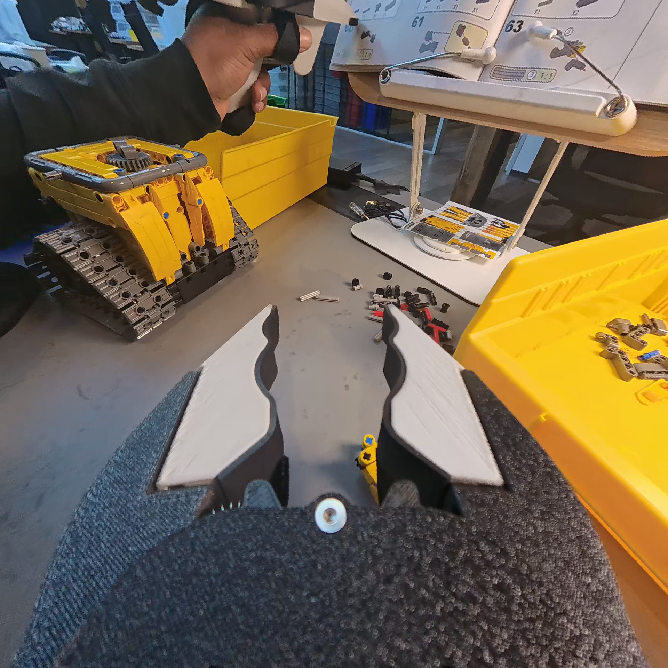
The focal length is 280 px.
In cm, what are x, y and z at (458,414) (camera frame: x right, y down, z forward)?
(3.4, 2.2, 7.6)

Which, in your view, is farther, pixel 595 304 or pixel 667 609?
pixel 595 304

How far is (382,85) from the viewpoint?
0.279 meters

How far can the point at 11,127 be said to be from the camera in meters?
0.214

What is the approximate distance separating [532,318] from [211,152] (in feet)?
1.843

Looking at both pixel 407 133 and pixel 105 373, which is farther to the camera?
pixel 407 133

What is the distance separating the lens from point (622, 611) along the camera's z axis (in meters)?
0.044

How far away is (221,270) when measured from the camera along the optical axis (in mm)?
276

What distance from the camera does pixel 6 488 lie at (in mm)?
154

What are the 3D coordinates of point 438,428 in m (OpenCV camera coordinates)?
(0.027, 0.024, 0.072)

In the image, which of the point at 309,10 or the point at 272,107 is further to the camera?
the point at 272,107

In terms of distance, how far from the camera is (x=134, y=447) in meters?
0.067

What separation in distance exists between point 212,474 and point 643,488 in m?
0.179

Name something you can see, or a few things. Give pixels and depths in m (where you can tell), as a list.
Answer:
- white booklet stand [506,97]: 0.220 m
- blue pin [369,441]
- yellow tracked model [137,216]: 0.189 m
- sticker sheet [462,231]: 0.391 m
- grey table [108,397]: 0.196 m
- yellow bin [542,361]: 0.239 m

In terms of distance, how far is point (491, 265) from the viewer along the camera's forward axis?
348 millimetres

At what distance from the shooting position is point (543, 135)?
0.231 m

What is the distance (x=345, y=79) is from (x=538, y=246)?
5252mm

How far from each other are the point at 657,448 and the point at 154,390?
0.348 meters
